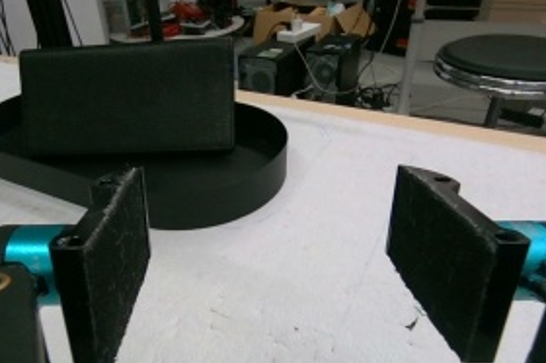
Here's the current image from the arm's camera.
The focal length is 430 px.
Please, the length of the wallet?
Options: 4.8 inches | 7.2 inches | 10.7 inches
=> 7.2 inches
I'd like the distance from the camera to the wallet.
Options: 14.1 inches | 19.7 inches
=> 14.1 inches
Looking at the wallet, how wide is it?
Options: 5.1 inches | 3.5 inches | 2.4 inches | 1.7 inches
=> 3.5 inches
